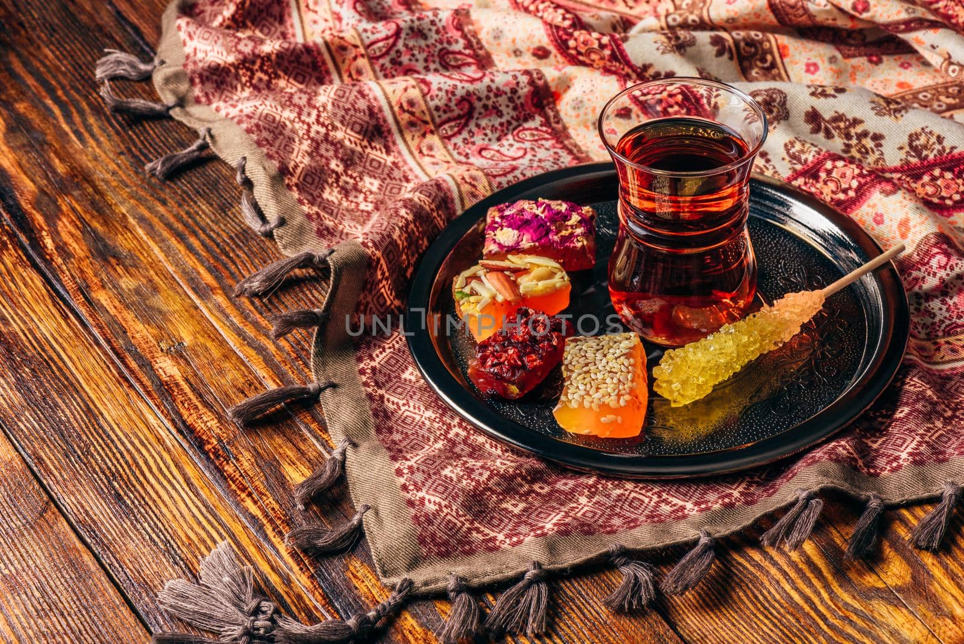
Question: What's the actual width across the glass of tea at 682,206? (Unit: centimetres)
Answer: roughly 6.4 centimetres

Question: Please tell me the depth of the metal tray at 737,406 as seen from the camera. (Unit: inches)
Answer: roughly 26.3 inches

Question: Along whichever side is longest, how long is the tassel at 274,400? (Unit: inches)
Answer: roughly 2.1 inches

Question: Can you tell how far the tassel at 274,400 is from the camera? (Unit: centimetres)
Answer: roughly 69.0 centimetres

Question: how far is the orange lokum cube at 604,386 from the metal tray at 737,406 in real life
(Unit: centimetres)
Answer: roughly 7.0 centimetres

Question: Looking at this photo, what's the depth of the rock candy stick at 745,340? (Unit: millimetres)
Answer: roughly 663 millimetres

